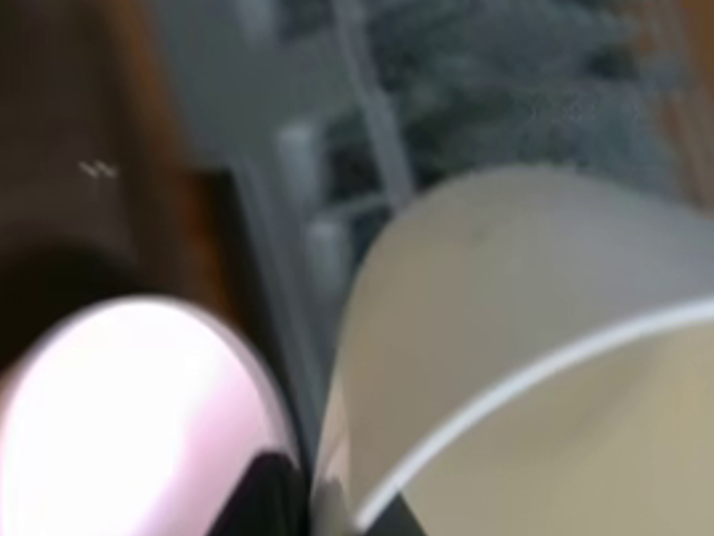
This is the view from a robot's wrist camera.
Input: Along the viewing direction, how far away is the spot at (x=274, y=439)? [mm] Roughly is fine. Answer in a sentence.
Output: It's roughly 322 mm from the lens.
Input: Check if the spot at (x=311, y=322) is closer to camera than the spot at (x=606, y=163).
Output: yes
Input: In this picture, how far from the camera is the spot at (x=303, y=173)? [mm] Roughly is fine. Answer in a sentence.
Output: I'd say 355 mm.
Input: How far away from the viewer does the spot at (x=357, y=80) sit? [mm] Roughly is fine. Tell me briefly.
Output: Roughly 329 mm.
Input: What's the range from the camera to the spot at (x=107, y=524)? [mm] Roughly is fine. Tell me briefly.
Output: Approximately 311 mm.
